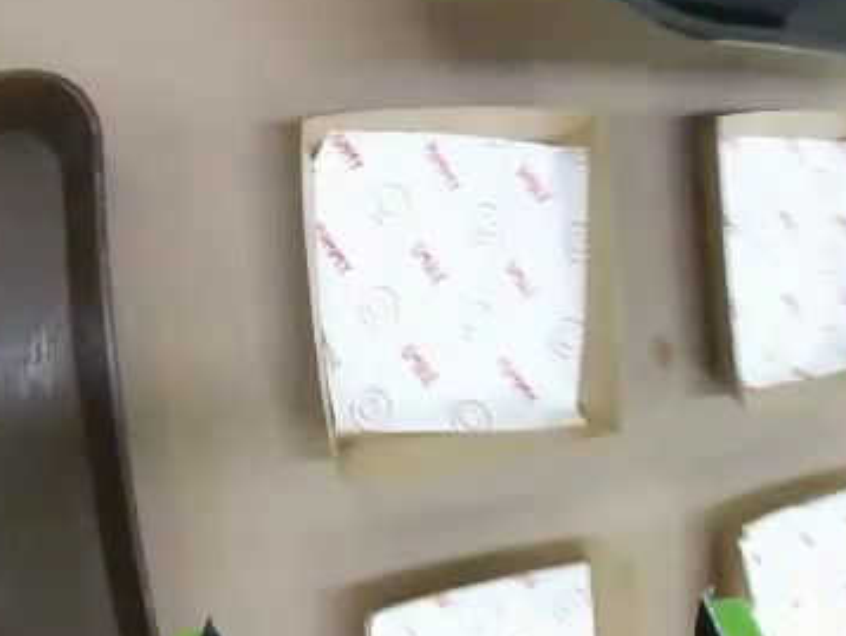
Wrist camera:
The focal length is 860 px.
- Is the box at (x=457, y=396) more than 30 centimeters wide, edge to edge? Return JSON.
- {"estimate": false}
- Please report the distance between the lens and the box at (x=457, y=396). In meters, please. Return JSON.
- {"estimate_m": 0.382}
